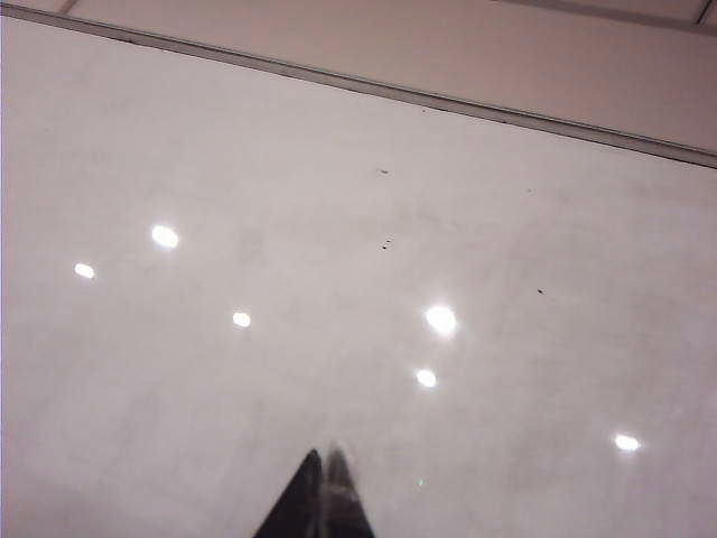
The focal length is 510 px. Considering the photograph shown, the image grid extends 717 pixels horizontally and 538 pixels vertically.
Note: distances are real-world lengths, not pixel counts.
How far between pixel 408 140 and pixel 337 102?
0.08 m

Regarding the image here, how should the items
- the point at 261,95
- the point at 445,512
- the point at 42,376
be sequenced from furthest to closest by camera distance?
1. the point at 261,95
2. the point at 42,376
3. the point at 445,512

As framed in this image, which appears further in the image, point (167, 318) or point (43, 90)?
point (43, 90)

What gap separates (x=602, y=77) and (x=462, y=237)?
217mm

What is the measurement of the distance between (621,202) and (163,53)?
1.574 ft

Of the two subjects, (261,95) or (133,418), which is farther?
(261,95)

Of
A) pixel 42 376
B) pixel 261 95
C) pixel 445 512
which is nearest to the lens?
pixel 445 512

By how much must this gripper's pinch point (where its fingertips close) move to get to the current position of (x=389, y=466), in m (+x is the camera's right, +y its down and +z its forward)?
(0.026, 0.105, 0.269)

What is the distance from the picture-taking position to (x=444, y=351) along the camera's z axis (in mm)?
395

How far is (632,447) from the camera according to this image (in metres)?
0.36

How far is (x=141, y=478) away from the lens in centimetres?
37.4

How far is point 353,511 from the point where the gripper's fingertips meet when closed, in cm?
29.2

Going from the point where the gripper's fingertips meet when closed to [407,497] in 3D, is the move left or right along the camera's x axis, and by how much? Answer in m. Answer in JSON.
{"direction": "right", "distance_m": 0.038}

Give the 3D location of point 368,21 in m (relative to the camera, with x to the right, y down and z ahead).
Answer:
(0.003, -0.259, 0.541)

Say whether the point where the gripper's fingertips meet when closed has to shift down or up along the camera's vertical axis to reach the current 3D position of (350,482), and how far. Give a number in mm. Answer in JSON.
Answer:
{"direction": "down", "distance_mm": 115}

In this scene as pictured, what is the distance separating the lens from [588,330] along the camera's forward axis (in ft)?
1.29

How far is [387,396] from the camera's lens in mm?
384

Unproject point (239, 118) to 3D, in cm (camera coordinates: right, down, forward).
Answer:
(-12.4, -14.7, 50.4)

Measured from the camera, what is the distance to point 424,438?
0.37m

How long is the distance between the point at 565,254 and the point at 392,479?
22.4 centimetres

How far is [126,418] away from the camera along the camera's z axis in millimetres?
392

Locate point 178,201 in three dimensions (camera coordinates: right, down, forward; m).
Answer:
(-0.171, -0.061, 0.469)

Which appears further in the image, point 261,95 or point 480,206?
point 261,95

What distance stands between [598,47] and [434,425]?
0.40 m

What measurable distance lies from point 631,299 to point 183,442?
0.36 m

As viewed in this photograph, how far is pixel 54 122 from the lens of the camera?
516 mm

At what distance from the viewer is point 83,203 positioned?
474 mm
